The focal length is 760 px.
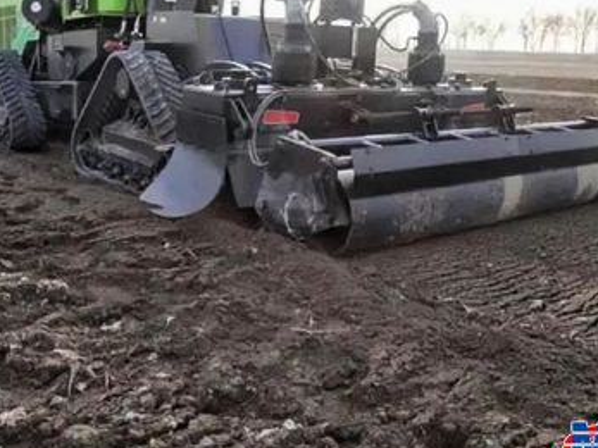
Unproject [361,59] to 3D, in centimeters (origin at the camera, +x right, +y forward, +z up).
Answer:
(50, 600, 132)

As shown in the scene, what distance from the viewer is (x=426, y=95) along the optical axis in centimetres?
550

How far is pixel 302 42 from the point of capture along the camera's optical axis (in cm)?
495

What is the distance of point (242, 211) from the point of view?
506cm

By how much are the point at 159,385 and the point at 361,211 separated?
175 centimetres

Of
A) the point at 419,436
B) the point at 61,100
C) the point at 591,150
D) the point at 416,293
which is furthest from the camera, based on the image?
the point at 61,100

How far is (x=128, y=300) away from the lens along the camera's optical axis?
3.68 meters

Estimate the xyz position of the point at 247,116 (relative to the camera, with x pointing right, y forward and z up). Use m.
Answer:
(-0.32, 4.67, 0.67)

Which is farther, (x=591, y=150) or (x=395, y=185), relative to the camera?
(x=591, y=150)

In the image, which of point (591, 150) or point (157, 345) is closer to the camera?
point (157, 345)

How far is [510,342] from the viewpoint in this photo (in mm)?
3217

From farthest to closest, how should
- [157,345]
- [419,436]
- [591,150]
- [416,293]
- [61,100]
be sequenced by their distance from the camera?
1. [61,100]
2. [591,150]
3. [416,293]
4. [157,345]
5. [419,436]

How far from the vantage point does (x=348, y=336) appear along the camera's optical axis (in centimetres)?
328

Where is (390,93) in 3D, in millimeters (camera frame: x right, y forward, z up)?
(651, 5329, 927)

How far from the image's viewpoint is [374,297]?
371cm

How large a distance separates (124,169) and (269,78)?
1.57 meters

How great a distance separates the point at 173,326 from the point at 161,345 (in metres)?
0.21

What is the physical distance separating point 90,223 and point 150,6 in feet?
9.39

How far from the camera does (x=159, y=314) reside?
11.5 ft

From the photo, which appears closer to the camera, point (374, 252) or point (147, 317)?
point (147, 317)

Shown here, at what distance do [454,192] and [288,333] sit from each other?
70.4 inches

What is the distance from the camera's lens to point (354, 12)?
19.5 feet

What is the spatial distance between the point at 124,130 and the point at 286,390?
12.5 ft
